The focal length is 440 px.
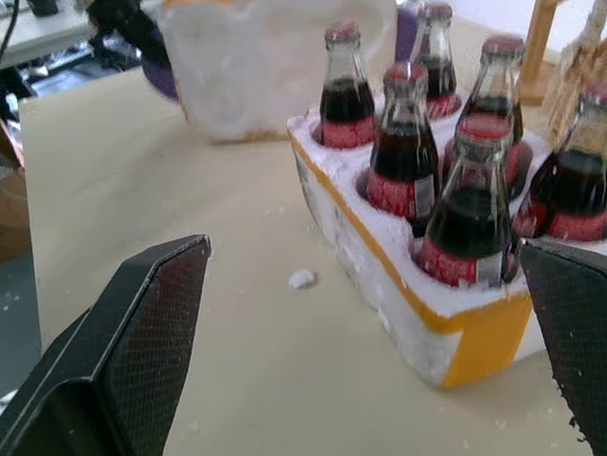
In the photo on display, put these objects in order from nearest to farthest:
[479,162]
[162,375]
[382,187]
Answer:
[162,375], [479,162], [382,187]

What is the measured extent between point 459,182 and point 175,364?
18.9cm

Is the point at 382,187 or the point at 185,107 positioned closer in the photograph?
the point at 382,187

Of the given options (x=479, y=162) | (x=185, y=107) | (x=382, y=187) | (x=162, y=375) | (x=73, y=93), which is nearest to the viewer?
(x=162, y=375)

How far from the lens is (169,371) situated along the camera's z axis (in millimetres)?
76

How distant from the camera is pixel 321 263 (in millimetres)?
394

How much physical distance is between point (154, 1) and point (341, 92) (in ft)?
0.860

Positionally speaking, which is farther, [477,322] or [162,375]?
[477,322]

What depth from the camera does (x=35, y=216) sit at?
1.657 feet

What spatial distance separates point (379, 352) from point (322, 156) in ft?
0.517

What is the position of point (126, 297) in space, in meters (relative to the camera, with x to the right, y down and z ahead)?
(-0.027, 0.011, 0.068)

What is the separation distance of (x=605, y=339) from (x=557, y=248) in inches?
0.94

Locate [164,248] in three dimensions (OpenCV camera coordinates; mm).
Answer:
(-27, 4, 86)

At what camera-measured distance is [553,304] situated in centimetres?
8.8

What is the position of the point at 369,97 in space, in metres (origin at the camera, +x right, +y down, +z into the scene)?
(0.055, -0.108, 0.365)

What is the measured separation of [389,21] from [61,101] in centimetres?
56.2

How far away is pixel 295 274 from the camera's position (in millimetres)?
387

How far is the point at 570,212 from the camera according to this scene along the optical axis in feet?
0.840

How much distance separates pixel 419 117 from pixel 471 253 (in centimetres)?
9.4

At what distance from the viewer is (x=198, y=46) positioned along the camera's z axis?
0.480 meters

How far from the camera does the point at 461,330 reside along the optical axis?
9.85 inches

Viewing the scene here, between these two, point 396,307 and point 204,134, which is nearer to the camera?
point 396,307

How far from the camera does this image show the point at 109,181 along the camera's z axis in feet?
1.775
